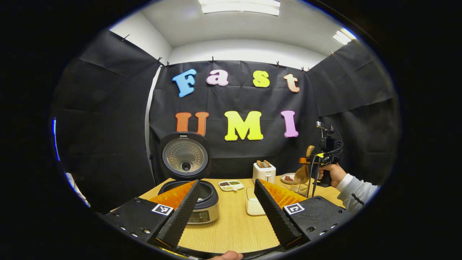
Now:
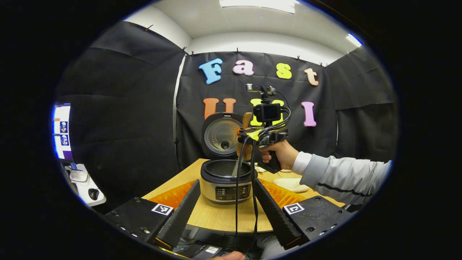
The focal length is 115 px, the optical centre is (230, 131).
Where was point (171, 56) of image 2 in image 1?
[146, 68]
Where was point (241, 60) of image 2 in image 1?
[216, 70]
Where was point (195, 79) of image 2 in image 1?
[168, 92]
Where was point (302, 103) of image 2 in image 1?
[282, 112]
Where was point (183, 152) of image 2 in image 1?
[158, 168]
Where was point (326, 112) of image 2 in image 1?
[308, 120]
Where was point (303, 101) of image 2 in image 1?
[282, 110]
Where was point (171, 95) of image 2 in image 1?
[144, 109]
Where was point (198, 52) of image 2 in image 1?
[173, 62]
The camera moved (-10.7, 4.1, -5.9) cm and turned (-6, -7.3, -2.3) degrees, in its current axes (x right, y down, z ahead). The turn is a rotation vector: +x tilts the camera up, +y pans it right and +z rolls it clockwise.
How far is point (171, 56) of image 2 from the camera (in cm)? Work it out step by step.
In image 1: (146, 68)
Lens distortion: too large to triangulate
Depth by eye ≈ 79.8 cm
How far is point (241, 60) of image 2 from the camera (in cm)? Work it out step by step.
In image 1: (216, 70)
Lens distortion: too large to triangulate
Depth by eye ≈ 98.7 cm
